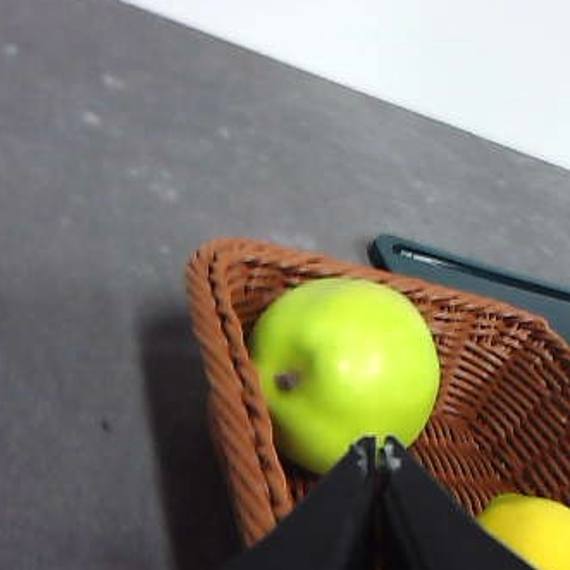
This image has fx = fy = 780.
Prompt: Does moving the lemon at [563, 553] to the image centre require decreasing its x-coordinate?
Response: Yes.

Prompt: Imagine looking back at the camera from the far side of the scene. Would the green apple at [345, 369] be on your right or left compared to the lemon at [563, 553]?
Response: Right.

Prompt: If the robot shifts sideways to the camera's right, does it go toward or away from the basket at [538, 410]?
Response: Toward.

